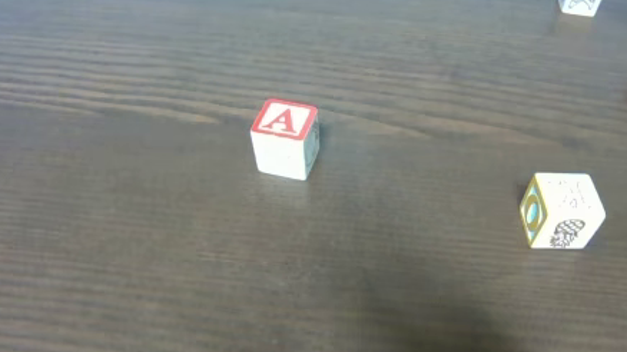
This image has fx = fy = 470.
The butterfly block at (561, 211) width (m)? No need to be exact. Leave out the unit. 0.04
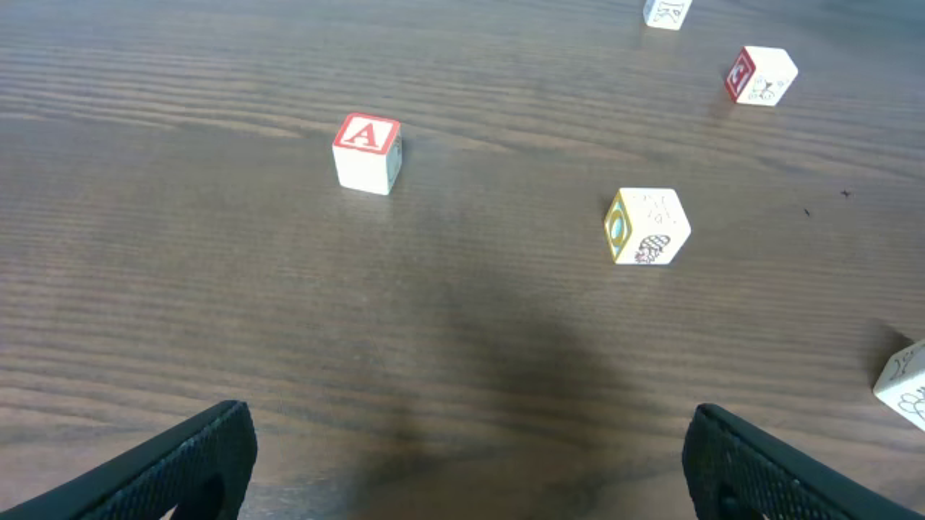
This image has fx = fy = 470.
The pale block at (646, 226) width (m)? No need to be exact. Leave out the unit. 0.04
